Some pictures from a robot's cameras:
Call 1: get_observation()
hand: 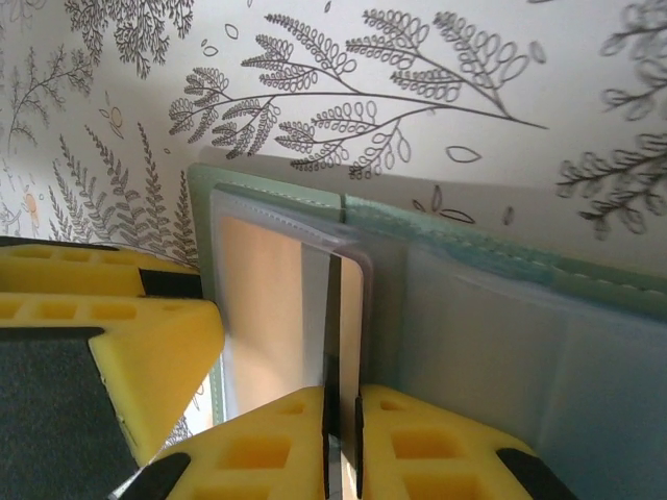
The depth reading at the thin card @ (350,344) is 0.09 m.
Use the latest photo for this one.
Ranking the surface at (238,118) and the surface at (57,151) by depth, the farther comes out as the surface at (57,151).
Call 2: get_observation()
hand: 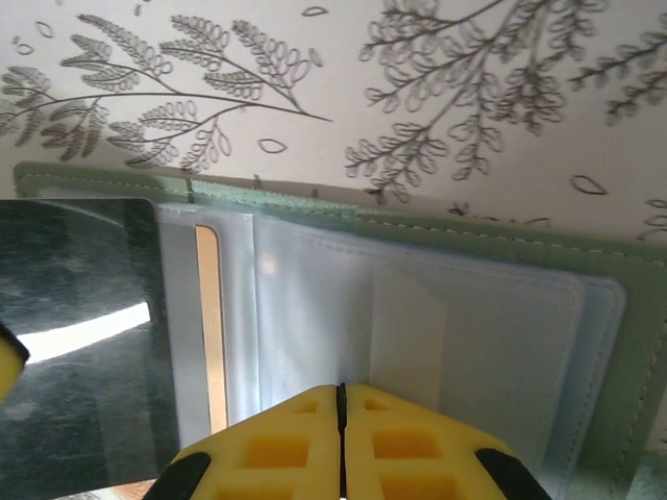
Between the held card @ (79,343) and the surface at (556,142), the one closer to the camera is the surface at (556,142).
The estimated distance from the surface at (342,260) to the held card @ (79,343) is 0.07 m.
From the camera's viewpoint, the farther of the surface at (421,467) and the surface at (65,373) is the surface at (65,373).
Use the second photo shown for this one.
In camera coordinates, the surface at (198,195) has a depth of 0.10 m.
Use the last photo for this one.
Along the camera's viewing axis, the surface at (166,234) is 0.10 m out.
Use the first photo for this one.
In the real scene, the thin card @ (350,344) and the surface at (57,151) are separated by 0.19 m, point to point.
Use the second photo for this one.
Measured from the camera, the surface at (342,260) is 0.09 m away.
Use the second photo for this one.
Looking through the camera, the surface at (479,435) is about 0.07 m away.
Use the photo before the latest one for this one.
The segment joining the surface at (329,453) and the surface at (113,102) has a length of 0.14 m.
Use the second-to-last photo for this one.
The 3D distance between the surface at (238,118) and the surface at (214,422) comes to 0.12 m.
